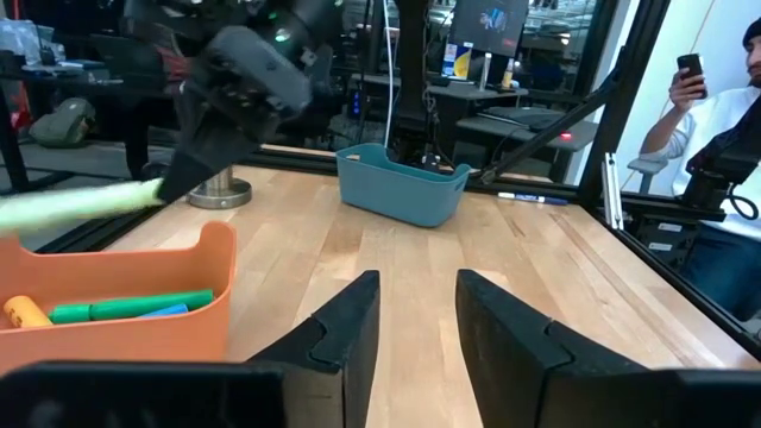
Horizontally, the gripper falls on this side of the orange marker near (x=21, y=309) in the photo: right
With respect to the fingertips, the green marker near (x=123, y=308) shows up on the left side of the frame.
